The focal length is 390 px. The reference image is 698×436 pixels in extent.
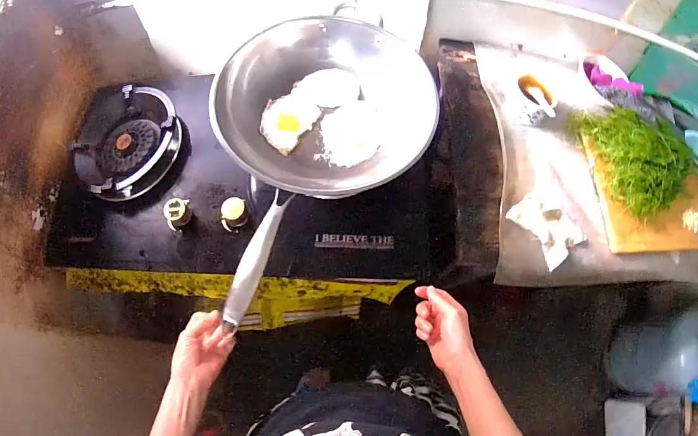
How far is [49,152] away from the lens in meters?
0.643

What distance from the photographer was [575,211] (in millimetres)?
629

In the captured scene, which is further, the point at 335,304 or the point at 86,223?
the point at 335,304

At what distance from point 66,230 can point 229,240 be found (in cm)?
37.8

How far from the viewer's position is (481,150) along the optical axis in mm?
673

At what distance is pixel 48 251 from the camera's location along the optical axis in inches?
24.93

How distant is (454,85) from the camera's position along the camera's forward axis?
72.5 cm

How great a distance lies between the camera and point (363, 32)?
0.583 meters

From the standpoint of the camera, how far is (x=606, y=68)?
71.9 centimetres

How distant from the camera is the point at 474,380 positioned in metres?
0.444

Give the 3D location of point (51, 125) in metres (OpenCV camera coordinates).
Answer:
(-0.639, -0.225, 0.647)

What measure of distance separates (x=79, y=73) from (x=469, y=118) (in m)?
0.850

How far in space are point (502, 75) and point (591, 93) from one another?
0.211m

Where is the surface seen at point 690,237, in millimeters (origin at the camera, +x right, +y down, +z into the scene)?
(746, 14, 599)

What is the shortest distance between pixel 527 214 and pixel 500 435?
0.373m

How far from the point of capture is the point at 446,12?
724 mm

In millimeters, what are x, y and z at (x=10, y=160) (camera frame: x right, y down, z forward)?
(-654, -137, 537)

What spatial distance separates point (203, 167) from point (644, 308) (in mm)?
1373

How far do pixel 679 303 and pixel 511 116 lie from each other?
2.953ft
